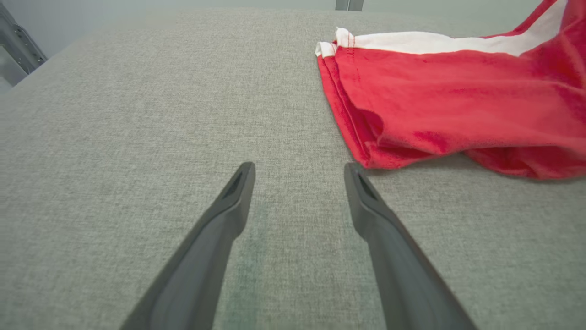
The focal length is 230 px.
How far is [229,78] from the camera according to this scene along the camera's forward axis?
19.3 cm

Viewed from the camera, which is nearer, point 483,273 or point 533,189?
point 483,273

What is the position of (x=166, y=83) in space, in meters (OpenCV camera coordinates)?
(-0.108, -0.063, 0.191)

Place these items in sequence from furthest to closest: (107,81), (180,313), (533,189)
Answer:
(107,81), (533,189), (180,313)

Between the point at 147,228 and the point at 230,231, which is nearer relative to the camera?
the point at 230,231

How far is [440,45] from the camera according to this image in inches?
8.58

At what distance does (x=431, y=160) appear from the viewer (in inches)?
5.62

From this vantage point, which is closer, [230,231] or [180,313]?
[180,313]

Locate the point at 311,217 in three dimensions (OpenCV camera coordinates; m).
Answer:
(0.010, 0.032, 0.122)

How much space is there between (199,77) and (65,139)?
10.8 cm

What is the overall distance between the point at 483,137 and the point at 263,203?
133 millimetres

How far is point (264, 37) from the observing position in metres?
0.244

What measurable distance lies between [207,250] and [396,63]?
8.30 inches

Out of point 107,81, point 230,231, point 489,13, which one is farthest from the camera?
point 489,13

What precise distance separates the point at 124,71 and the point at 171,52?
0.158ft

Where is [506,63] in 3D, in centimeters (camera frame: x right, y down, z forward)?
(20.0, -8.7, 20.1)

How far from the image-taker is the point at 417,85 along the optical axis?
17.2 centimetres

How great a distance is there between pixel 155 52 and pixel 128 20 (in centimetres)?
13.5

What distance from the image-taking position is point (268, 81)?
190 mm

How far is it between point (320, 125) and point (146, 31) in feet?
0.853

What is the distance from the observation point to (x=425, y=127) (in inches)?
5.45

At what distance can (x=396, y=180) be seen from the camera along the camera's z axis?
0.135 m

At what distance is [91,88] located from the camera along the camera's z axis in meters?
0.192
